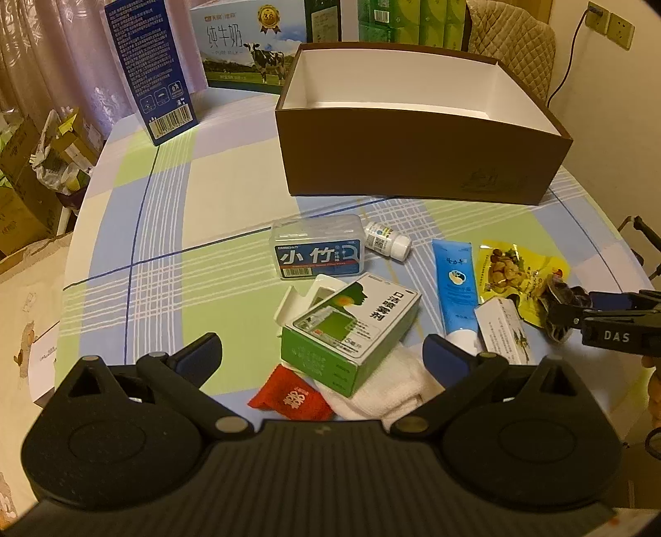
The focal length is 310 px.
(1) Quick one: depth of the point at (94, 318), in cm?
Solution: 28.9 cm
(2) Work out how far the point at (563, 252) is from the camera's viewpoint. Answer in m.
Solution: 0.304 m
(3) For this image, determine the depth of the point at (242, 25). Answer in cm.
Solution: 42.3 cm
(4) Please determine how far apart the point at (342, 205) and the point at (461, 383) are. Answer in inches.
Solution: 12.0 in
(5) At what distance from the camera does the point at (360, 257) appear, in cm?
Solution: 28.4 cm
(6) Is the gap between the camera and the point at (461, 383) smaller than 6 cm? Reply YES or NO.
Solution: NO
